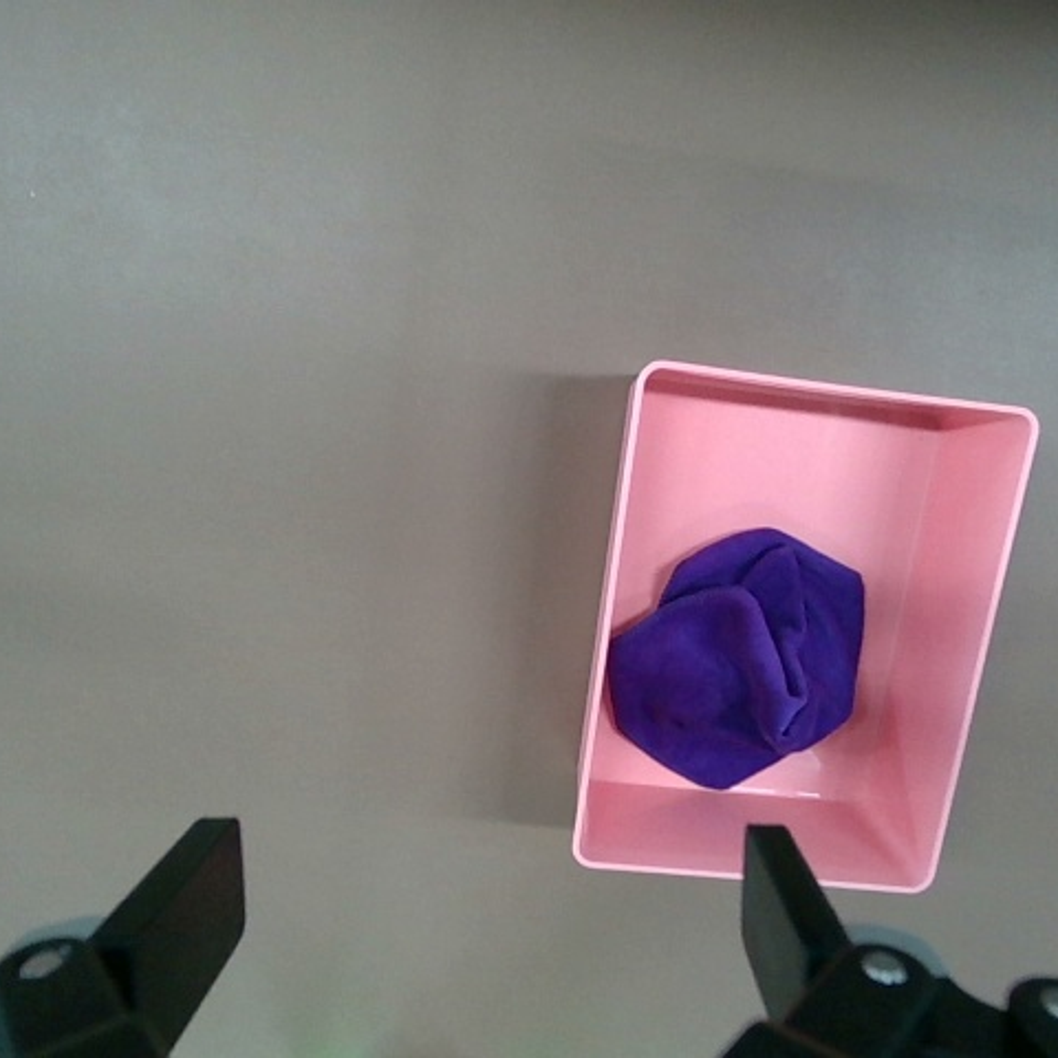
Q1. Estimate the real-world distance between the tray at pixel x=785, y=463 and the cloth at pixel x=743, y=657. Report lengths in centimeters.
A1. 13.8 centimeters

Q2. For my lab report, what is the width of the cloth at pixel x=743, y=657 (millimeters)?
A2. 194 millimeters

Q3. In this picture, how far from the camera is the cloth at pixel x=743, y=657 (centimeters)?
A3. 58.1 centimeters

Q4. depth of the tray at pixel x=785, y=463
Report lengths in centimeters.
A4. 59.5 centimeters

